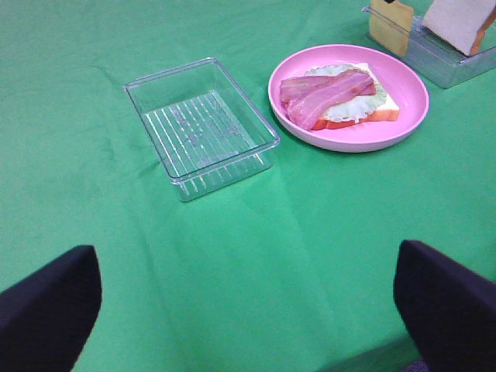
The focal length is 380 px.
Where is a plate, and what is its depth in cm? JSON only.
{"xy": [370, 136], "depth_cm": 49.5}
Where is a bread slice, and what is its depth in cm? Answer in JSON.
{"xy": [460, 22], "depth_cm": 60.4}
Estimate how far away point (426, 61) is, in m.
0.591
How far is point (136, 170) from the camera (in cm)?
47.2
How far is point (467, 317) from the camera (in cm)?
8.7
